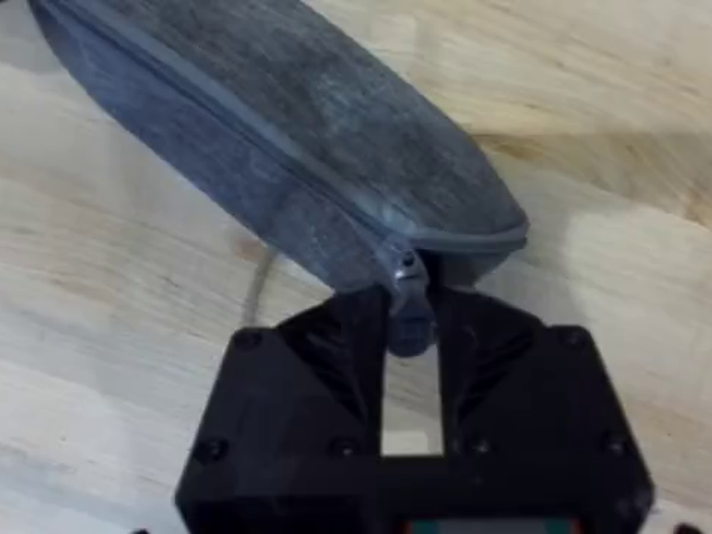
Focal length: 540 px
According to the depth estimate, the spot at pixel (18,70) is 28 cm from the camera.
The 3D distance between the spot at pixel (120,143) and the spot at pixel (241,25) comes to 10 cm.
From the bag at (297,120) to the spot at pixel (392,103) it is 4 cm.
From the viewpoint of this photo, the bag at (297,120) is 21 cm away.
